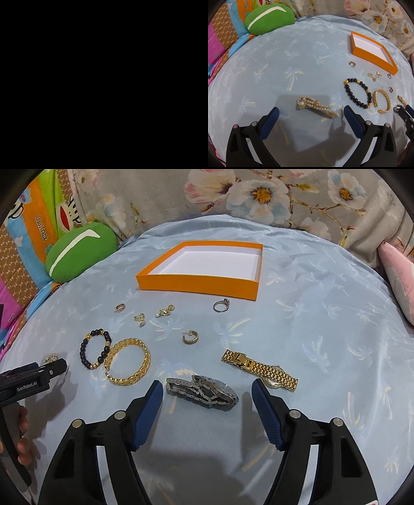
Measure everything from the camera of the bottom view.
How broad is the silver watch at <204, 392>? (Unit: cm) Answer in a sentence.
The width across the silver watch at <204, 392> works out to 2.2 centimeters.

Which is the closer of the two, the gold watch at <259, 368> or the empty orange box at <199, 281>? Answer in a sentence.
Of the gold watch at <259, 368> and the empty orange box at <199, 281>, nearest the camera position is the gold watch.

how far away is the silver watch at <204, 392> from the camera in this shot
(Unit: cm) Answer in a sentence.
Seen from the camera, the silver watch at <204, 392> lies at a depth of 12.7 centimeters.

